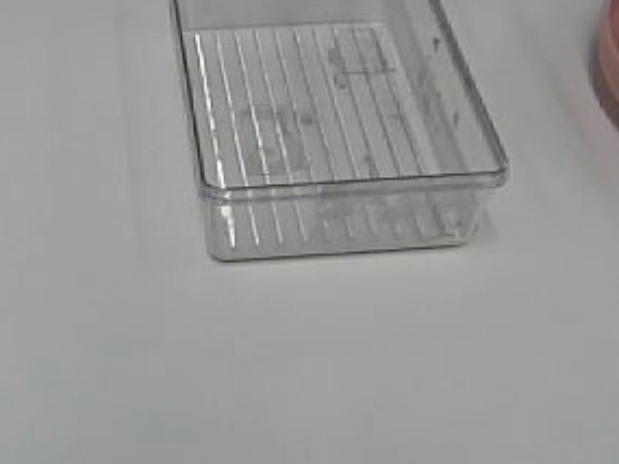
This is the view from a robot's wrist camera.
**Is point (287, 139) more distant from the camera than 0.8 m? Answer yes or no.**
no

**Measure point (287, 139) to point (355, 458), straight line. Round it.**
about 0.19 m

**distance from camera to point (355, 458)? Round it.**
about 0.42 m

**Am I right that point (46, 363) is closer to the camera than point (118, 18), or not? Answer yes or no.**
yes

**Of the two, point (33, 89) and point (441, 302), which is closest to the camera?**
point (441, 302)

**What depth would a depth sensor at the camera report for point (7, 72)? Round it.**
about 0.56 m

